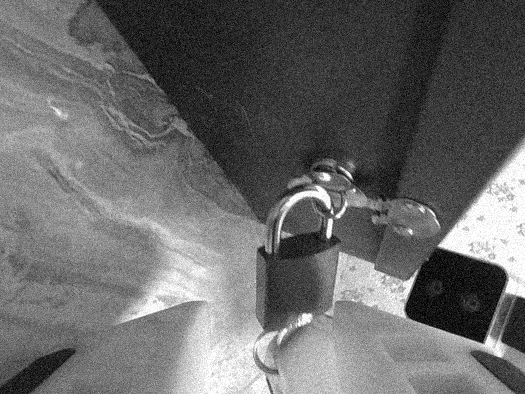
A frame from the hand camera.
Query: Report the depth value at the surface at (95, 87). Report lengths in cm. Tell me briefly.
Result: About 6.6 cm from the camera.
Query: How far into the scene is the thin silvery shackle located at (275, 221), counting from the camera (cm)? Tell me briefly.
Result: 8.0 cm, roughly.
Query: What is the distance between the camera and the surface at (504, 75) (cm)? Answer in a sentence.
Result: The camera is 4.0 cm from the surface at (504, 75).
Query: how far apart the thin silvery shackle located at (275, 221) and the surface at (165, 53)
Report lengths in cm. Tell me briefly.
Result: Estimated: 4.5 cm.
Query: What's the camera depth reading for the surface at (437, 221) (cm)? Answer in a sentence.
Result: It's about 7.3 cm away.
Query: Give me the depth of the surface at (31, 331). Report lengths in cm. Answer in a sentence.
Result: It's 6.9 cm away.
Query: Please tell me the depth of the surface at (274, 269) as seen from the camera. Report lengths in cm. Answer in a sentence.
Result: It's 8.0 cm away.
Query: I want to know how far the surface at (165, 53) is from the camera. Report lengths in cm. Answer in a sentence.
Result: The camera is 6.7 cm from the surface at (165, 53).
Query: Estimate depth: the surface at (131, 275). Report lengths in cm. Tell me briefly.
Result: 9.4 cm from the camera.
